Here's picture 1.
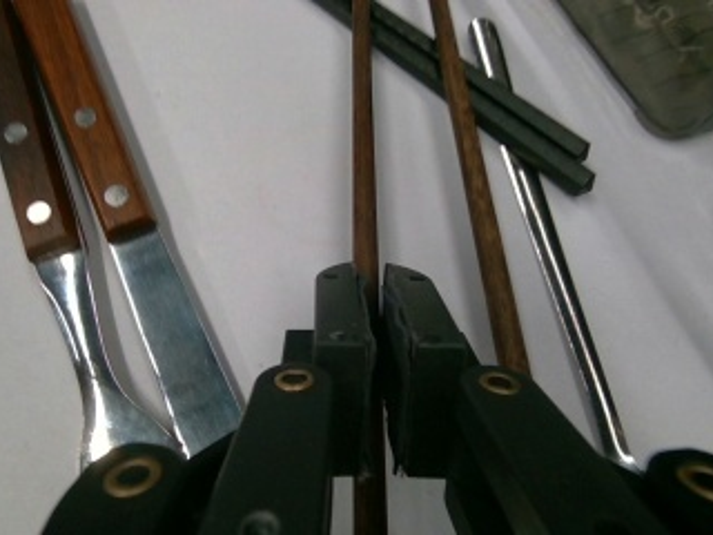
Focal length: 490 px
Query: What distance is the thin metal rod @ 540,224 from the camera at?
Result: 135 millimetres
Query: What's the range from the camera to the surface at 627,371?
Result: 122 millimetres
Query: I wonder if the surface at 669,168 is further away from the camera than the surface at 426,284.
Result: yes
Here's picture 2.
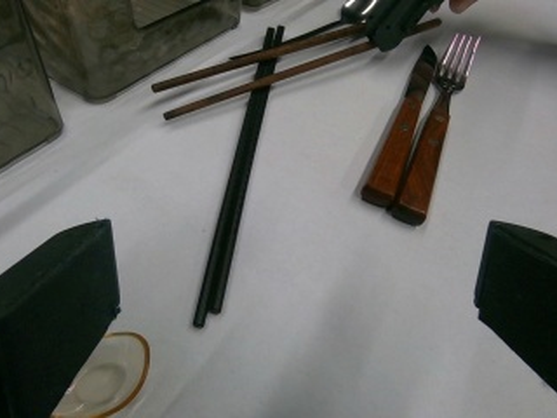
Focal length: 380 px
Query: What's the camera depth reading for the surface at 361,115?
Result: 246 millimetres
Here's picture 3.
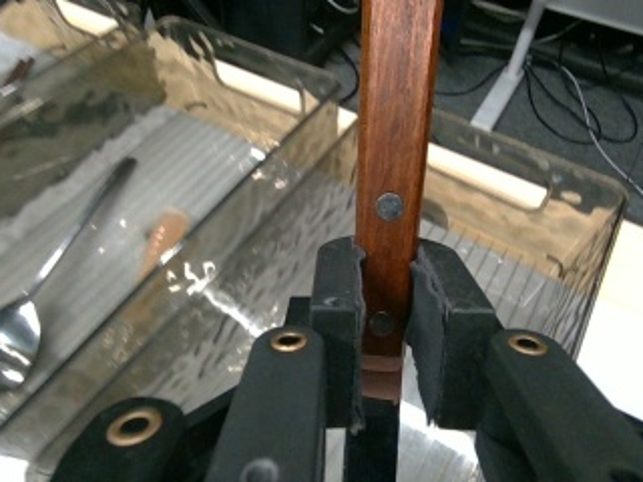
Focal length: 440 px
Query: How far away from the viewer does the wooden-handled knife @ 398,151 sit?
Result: 81 millimetres
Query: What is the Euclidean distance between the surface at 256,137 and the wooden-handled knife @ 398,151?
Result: 290 millimetres
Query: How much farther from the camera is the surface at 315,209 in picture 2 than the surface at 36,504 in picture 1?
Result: 90 millimetres
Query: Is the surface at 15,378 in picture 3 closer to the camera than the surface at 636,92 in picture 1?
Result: no
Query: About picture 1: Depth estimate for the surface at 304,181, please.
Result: 135 millimetres
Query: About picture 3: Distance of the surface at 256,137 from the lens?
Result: 355 millimetres
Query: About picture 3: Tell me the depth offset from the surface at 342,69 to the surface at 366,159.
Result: -1450 millimetres
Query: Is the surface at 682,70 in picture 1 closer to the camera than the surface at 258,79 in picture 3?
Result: yes
